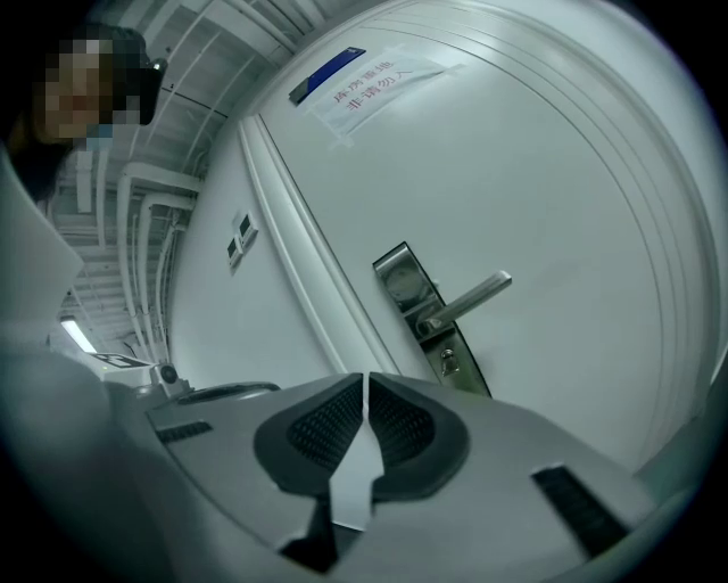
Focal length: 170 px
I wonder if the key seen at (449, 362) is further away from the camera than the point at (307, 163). No
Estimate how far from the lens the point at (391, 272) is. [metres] 0.283 metres
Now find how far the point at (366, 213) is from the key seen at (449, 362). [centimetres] 29.9 centimetres
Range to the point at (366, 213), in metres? 0.304 metres
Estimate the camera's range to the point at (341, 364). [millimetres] 320 millimetres
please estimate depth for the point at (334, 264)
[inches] 13.4 inches
